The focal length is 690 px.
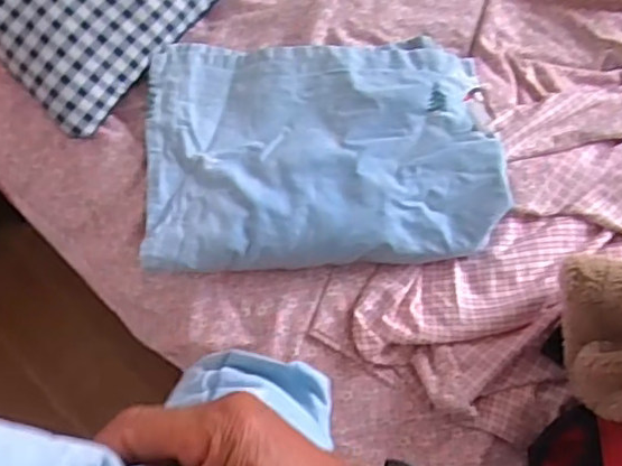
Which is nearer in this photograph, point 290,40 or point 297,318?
point 297,318

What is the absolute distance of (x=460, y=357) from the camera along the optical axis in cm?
67.3

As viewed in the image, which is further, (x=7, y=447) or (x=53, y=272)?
(x=53, y=272)

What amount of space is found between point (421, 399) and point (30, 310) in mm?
808

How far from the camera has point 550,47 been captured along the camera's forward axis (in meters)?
0.80

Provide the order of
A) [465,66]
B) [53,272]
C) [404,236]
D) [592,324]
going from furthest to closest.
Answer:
[53,272] > [465,66] > [404,236] > [592,324]

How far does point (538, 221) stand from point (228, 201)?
32.3cm

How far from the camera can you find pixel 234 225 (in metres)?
0.68

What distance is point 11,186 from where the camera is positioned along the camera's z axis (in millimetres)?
816

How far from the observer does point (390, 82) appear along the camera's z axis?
2.406 ft

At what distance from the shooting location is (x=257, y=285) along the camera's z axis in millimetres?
723

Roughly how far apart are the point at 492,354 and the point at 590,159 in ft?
0.78

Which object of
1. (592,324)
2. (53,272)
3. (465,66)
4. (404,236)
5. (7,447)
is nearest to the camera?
(7,447)

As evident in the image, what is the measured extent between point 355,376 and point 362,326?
0.174ft

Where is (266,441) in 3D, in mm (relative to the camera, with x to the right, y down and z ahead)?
(-18, 82, 271)

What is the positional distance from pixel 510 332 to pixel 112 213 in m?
0.43

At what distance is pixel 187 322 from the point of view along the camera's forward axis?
28.44 inches

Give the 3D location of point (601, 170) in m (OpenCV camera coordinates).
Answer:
(0.302, -0.065, 0.731)

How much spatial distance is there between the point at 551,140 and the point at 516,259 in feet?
0.45

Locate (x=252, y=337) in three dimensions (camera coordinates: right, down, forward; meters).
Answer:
(-0.060, 0.108, 0.712)

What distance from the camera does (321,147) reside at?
2.329ft

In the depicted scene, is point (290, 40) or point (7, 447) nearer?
point (7, 447)

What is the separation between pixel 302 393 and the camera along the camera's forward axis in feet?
1.62
